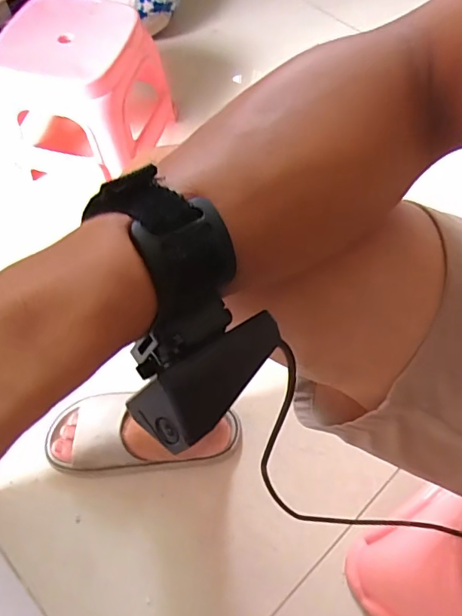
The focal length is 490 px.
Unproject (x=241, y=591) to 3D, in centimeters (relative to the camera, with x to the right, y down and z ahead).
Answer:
(1.3, 36.5, 62.9)

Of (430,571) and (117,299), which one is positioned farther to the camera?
(430,571)

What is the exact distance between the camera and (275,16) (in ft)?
4.341

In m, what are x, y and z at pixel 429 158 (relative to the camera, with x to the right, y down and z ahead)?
(0.106, -0.080, 0.268)

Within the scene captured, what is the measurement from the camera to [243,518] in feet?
2.161

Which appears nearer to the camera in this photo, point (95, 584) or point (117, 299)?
point (117, 299)

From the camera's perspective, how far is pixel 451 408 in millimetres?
333

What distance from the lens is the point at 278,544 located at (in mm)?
651

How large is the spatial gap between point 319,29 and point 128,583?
122.2 cm

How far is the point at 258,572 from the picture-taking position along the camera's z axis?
2.092 feet

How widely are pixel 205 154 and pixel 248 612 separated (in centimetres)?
61.4

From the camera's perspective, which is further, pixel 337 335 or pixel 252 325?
pixel 337 335

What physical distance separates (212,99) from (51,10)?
41.1 centimetres

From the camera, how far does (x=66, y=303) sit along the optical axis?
0.494ft

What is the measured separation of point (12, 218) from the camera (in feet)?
3.160

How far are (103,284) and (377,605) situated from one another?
24.02 inches

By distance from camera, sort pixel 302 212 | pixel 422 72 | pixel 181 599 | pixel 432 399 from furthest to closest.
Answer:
pixel 181 599 → pixel 432 399 → pixel 422 72 → pixel 302 212

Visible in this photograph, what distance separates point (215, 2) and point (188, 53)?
1.090 feet

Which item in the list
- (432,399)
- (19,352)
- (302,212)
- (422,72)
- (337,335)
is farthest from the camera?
(432,399)

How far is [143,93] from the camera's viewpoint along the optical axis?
0.974 m

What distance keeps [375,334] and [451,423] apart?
0.101 metres

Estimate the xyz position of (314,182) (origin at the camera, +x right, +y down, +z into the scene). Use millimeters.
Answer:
(35, -53, 209)

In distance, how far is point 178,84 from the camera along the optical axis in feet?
3.548
